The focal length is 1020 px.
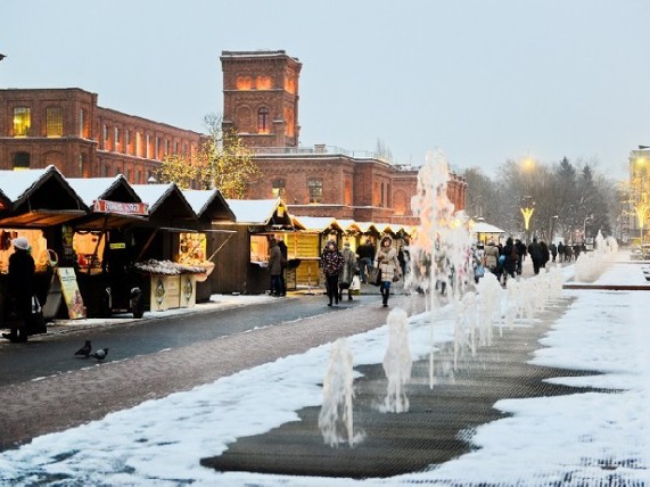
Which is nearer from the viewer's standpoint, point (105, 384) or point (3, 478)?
point (3, 478)

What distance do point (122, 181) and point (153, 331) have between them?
16.7 feet

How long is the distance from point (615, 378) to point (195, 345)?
812 centimetres

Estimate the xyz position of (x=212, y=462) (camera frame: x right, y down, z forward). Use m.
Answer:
(-0.88, 1.72, 8.03)

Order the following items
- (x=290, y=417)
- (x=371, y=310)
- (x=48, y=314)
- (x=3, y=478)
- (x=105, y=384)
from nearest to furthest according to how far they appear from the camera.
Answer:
(x=3, y=478), (x=290, y=417), (x=105, y=384), (x=48, y=314), (x=371, y=310)

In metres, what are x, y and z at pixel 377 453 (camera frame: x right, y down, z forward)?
(0.43, 1.71, 8.30)

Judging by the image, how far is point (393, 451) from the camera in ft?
27.5

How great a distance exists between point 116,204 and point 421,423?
15171 mm

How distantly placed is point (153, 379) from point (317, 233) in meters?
28.1

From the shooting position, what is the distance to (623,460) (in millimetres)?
7893

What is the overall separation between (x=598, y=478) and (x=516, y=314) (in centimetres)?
1622

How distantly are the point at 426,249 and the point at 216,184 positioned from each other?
37303 mm

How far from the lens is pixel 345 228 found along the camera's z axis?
144 ft

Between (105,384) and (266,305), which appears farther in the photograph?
(266,305)

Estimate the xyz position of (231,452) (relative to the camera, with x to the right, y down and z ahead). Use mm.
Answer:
(-765, 1713, 8393)

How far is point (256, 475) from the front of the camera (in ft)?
24.8

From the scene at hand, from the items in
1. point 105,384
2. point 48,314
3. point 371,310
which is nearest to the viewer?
point 105,384

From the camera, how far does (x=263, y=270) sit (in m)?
35.2

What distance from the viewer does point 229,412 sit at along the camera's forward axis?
10.2 meters

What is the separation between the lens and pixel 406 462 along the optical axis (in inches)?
313

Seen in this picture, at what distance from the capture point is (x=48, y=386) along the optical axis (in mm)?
12991

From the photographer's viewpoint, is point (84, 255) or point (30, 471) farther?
point (84, 255)

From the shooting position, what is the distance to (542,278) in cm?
2796
